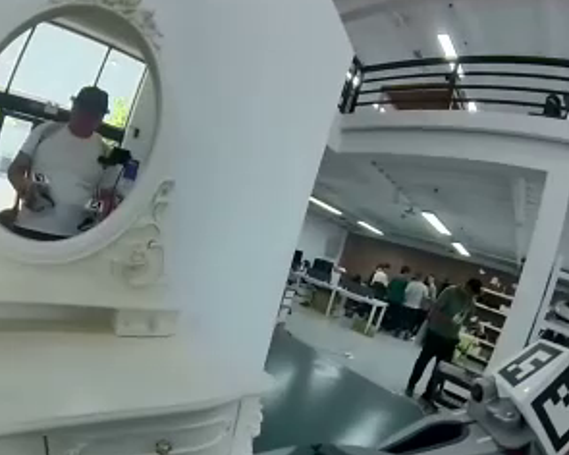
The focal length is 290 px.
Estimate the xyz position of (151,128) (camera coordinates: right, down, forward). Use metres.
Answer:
(-0.368, -0.289, 0.806)

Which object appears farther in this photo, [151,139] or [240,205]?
[240,205]

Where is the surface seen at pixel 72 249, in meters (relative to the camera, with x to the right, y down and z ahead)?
(-0.546, 0.030, 0.675)

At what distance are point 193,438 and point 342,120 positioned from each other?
14.661 ft

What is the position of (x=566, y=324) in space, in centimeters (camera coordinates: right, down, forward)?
(259.0, 71.8, 189.1)

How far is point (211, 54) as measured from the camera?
3.073 feet

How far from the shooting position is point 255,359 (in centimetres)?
129.0

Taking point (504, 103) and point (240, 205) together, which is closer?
point (240, 205)

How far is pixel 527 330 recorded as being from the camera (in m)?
2.067

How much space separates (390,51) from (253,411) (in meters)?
4.650

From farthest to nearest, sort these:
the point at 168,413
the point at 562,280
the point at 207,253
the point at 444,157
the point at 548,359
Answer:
the point at 444,157
the point at 562,280
the point at 207,253
the point at 168,413
the point at 548,359

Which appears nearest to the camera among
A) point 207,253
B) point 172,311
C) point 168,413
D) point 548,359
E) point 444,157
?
point 548,359

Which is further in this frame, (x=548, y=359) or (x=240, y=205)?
(x=240, y=205)

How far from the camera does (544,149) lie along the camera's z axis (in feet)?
8.127

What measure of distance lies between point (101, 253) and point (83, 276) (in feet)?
0.258

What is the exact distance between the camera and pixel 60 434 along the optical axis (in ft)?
1.107

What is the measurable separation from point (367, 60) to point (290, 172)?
12.228ft

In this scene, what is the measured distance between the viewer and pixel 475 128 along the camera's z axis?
3005 millimetres

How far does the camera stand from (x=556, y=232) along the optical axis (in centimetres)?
218.1

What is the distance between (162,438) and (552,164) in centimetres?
371.2

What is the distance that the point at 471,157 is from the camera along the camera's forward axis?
3.047 metres

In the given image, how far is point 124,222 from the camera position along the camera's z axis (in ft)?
2.543

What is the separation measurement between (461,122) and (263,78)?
9.832ft
